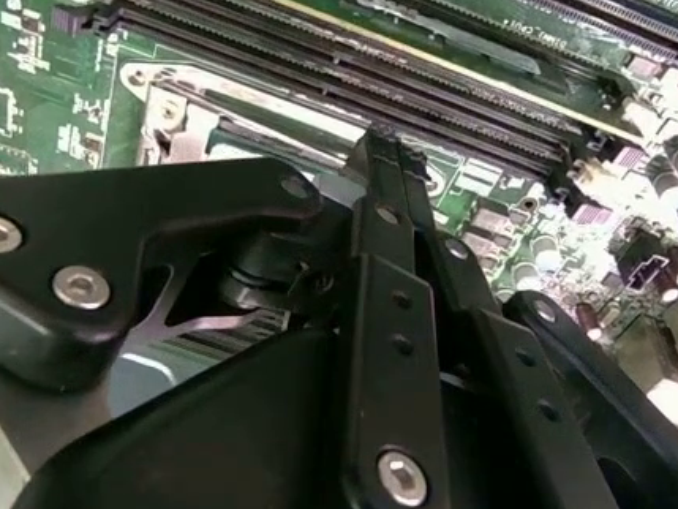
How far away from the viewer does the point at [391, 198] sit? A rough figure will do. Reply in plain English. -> The point at [391, 198] appears at a camera distance of 131 millimeters.
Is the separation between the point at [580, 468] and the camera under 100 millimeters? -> yes
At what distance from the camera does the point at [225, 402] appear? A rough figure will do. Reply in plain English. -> Measured from the camera, the point at [225, 402] is 72 millimeters away.
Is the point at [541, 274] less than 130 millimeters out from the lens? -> no
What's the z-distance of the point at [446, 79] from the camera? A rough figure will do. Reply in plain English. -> The point at [446, 79] sits 173 millimeters from the camera.
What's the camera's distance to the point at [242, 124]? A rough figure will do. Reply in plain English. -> The point at [242, 124] lies at roughly 184 millimeters from the camera.
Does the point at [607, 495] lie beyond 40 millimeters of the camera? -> yes
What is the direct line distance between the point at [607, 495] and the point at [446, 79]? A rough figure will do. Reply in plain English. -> The 3D distance between the point at [607, 495] and the point at [446, 79] comes to 125 millimeters.
